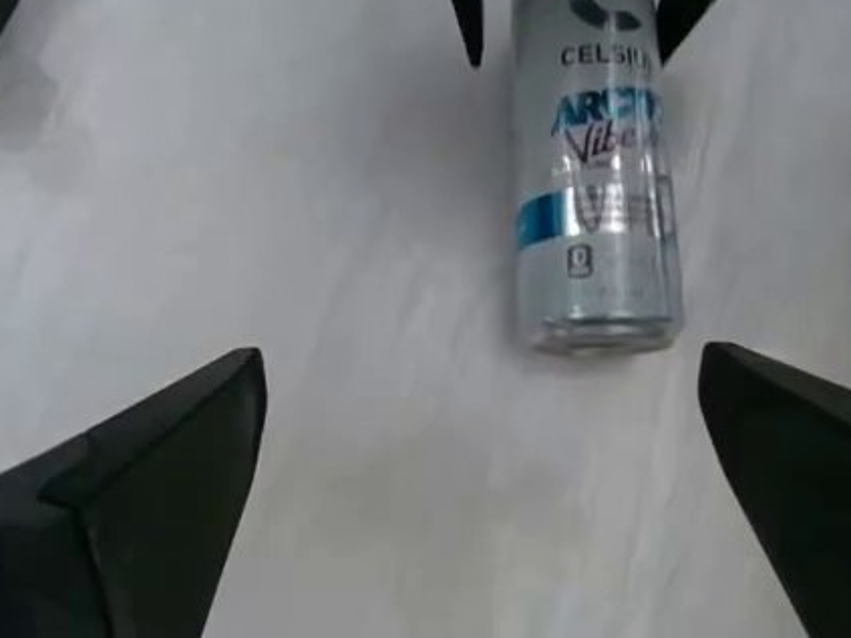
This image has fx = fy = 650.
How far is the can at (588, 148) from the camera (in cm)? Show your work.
Physical size: about 5.1 cm
Opposite edges: (515, 151), (658, 147)
Apparent size = sqrt((658 - 515)^2 + (151 - 147)^2) = 143 px
Distance = focal length * physical size / apparent size = 650 * 5.1 / 143 = 23.2 cm
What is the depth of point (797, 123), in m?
0.285
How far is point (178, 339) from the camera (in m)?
0.271
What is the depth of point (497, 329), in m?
0.267
